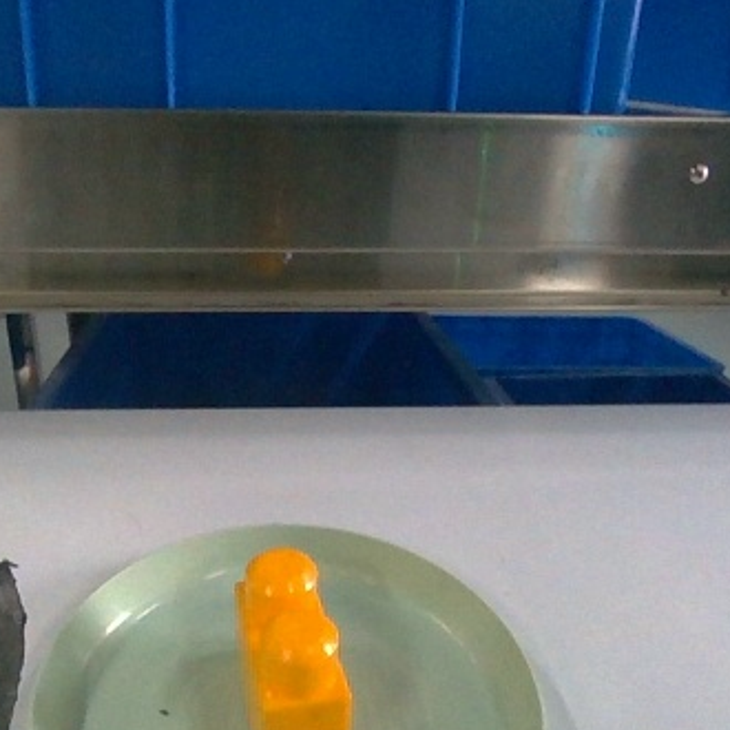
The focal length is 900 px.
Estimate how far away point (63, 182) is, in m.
0.434
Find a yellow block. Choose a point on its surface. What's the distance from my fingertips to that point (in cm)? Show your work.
Where the fingertips would meet: pixel (380, 623), depth ~ 10.0 cm
Yellow block: pixel (295, 660), depth ~ 28.3 cm
Ahead = object depth - fingertip depth = 28.3 - 10.0 = 18.3 cm
Right of the fingertips ~ -1.1 cm
Down from the fingertips ~ 5.3 cm
Total distance = sqrt(ahead**2 + right**2 + down**2) = sqrt(18.3**2 + (-1.1)**2 + 5.3**2) = 19.1 cm
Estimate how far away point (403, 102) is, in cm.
43.2
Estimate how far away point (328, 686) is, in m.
0.286
